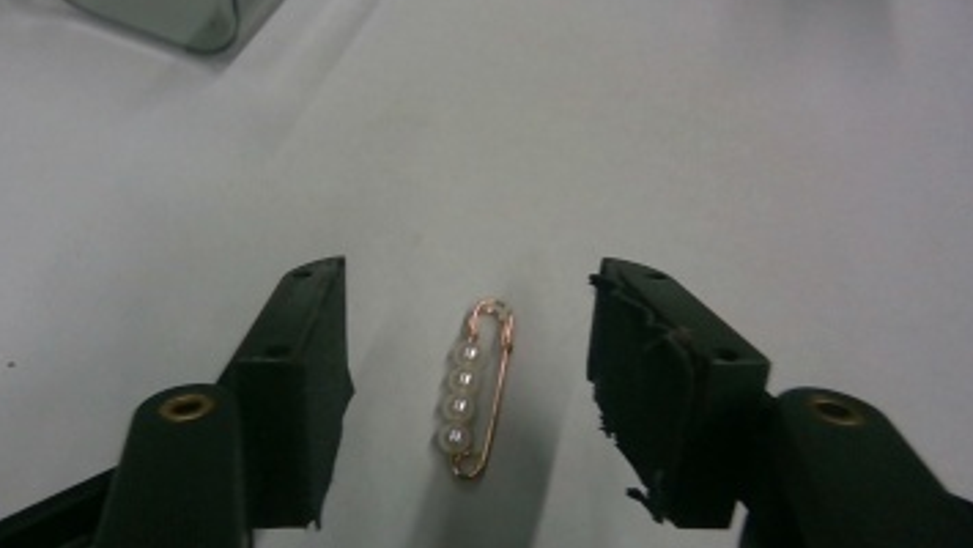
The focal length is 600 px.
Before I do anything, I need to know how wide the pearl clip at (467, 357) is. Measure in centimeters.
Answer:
1.2 cm
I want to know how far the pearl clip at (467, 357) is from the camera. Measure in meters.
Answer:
0.124 m
